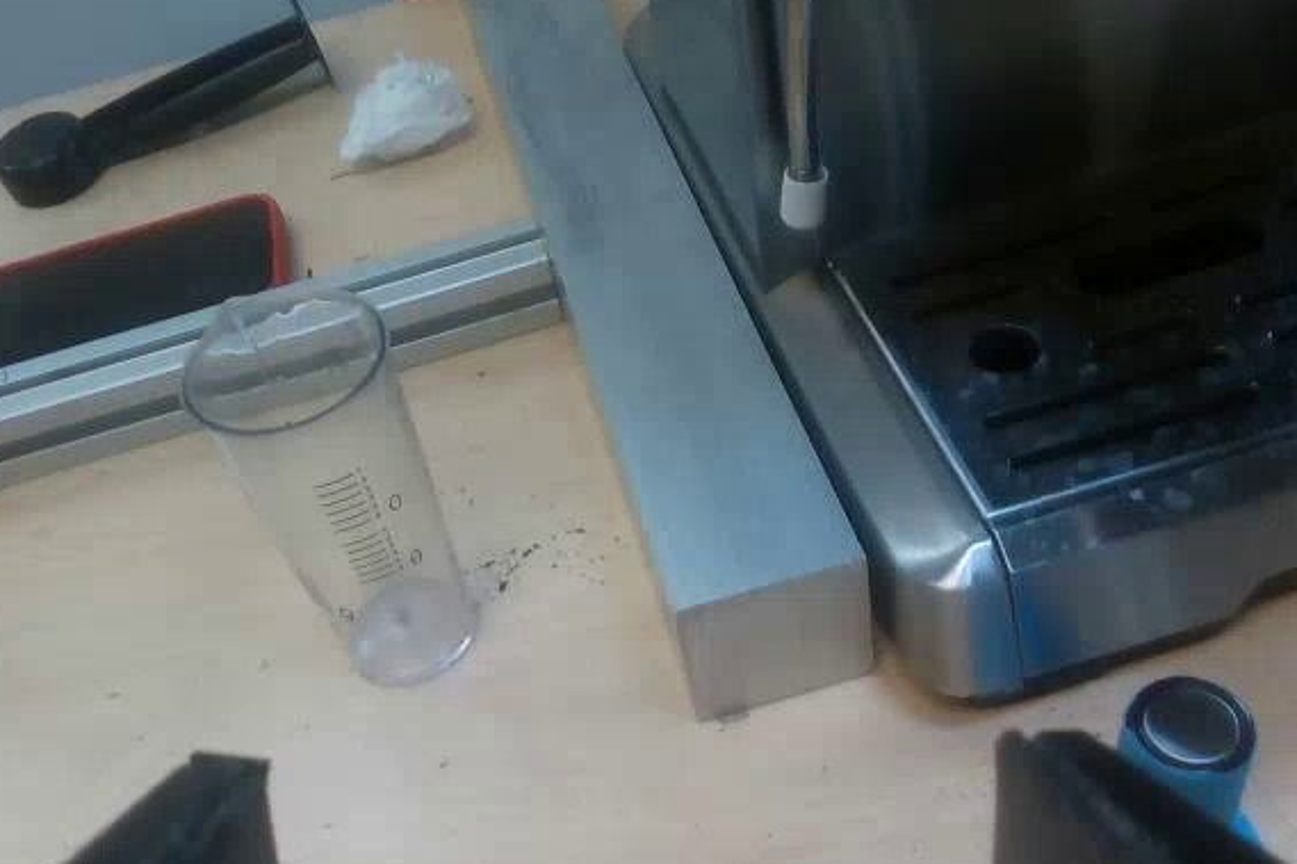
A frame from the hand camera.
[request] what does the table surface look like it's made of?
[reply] It looks like pale wood or a wood-effect laminate.
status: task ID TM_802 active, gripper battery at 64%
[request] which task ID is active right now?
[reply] The active task ID is TM_802.
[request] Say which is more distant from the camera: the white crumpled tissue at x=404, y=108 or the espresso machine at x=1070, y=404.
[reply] The white crumpled tissue.
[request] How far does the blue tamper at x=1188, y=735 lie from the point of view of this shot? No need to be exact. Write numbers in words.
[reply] Twenty-eight centimetres.
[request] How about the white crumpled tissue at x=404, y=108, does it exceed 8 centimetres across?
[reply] No.
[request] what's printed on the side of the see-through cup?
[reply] It has black scale lines with a few digits beside them.
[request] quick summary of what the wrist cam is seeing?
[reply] A clear cup stands on a light tabletop next to a metal bar and an espresso machine, with a crumpled white tissue, a black scoop-like tool and a blue cylinder nearby.
